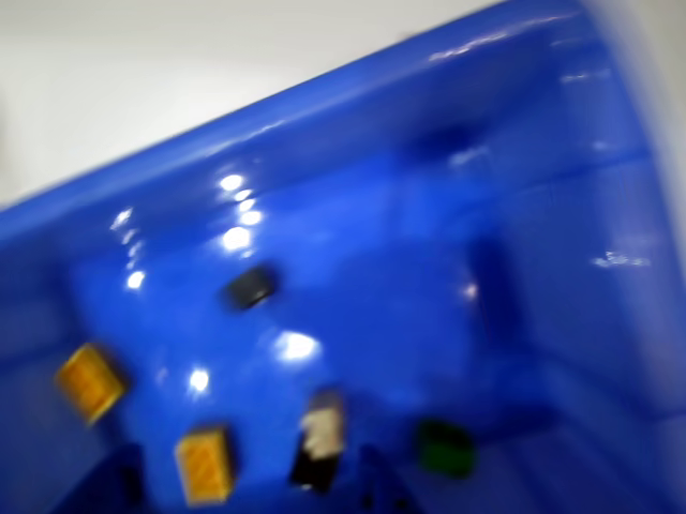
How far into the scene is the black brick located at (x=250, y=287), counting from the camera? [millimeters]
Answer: That's 148 millimeters.
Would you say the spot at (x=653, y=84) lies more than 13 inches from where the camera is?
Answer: No.
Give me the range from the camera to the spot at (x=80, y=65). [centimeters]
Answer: Estimated at 15.5 centimeters.
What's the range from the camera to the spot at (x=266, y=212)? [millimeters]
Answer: I'd say 151 millimeters.
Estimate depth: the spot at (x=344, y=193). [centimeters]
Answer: Depth: 14.8 centimeters.
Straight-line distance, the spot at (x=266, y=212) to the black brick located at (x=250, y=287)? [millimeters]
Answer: Estimated: 31 millimeters.
